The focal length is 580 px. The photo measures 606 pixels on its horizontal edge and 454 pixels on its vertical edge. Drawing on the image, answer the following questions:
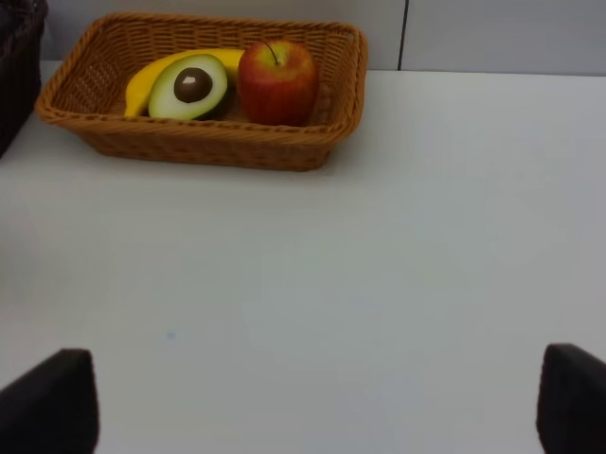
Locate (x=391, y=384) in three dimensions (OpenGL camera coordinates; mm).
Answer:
(63, -114, -422)

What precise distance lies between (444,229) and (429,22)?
10.58 inches

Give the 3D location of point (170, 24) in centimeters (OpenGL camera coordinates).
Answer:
(-15.1, 23.1, -65.6)

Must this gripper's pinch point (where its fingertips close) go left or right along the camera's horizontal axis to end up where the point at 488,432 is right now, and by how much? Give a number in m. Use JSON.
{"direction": "right", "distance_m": 0.123}

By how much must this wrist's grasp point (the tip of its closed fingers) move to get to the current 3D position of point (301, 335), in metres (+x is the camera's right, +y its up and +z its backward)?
(-0.005, -0.053, -0.328)

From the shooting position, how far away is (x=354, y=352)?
1.440ft

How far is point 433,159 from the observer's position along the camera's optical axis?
593 millimetres

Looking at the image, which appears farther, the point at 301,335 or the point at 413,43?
the point at 413,43

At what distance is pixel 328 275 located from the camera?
1.599 ft

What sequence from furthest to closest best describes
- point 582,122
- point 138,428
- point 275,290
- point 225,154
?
point 582,122 → point 225,154 → point 275,290 → point 138,428

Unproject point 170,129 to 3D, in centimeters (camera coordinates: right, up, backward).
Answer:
(-11.9, 8.8, -51.3)

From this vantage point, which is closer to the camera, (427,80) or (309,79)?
(309,79)

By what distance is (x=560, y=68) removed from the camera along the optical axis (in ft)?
2.28

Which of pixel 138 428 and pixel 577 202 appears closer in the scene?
pixel 138 428

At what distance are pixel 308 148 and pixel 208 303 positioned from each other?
0.17 meters

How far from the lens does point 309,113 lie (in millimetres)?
588

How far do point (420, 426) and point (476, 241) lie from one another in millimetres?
186

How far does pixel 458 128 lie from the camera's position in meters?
0.63

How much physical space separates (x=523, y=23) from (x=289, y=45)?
28.1 cm

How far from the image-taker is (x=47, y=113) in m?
0.52

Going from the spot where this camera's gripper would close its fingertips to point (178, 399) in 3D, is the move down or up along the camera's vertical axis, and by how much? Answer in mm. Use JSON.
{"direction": "down", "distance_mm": 91}

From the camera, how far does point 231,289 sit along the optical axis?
475 mm

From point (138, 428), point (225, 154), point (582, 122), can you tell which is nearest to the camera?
point (138, 428)

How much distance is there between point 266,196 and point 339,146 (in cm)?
10.6

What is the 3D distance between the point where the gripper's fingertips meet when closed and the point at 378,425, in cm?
30.5

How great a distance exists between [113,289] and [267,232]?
0.14 meters

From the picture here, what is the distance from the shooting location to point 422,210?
1.780ft
